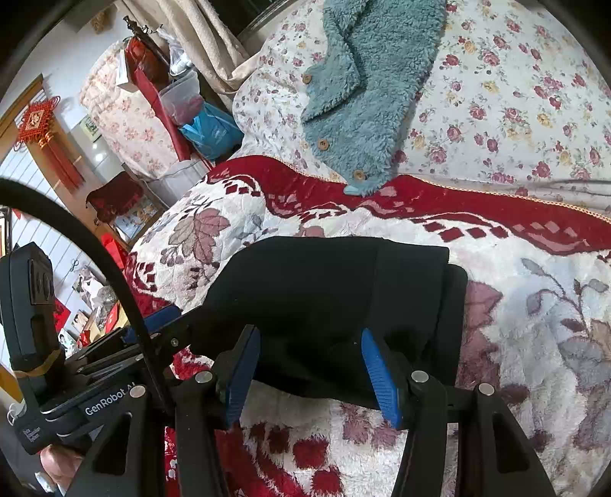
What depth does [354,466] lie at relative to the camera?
4.93 inches

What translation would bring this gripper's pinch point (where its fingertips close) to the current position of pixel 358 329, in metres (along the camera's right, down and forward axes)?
(0.035, 0.005, 0.030)

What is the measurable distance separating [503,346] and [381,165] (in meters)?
0.348

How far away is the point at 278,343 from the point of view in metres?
0.180

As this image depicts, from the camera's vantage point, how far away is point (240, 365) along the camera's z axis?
0.085 metres

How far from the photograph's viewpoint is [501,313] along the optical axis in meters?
0.146

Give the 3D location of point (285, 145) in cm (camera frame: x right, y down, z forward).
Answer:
(-6.1, -34.0, 56.9)

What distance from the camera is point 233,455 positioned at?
173 mm

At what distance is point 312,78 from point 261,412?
61.3cm

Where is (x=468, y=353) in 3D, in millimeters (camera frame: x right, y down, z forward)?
(123, 63, 140)

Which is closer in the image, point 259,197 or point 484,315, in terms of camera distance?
point 484,315

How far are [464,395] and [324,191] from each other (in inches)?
18.98

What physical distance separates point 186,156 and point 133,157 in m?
0.672

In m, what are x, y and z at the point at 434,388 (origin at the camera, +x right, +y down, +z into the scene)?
(0.044, 0.041, 0.066)

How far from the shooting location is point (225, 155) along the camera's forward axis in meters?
0.985

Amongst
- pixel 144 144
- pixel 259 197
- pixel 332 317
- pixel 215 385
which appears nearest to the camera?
pixel 215 385

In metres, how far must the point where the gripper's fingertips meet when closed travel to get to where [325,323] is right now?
0.045

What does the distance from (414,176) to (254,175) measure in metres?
0.367

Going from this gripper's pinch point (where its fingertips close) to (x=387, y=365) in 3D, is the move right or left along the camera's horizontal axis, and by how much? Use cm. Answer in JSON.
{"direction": "right", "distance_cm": 3.0}

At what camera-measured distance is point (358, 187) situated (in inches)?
16.95

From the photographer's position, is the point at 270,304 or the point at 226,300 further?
the point at 226,300

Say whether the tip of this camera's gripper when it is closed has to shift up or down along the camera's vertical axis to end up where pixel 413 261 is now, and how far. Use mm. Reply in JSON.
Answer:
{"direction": "up", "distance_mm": 43}

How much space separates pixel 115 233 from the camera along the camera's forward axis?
1.037 m

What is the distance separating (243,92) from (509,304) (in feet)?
2.976

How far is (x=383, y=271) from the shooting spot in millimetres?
162

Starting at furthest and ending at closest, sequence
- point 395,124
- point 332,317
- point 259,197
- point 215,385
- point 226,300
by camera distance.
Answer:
1. point 259,197
2. point 395,124
3. point 226,300
4. point 332,317
5. point 215,385

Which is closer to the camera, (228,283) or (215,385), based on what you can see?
(215,385)
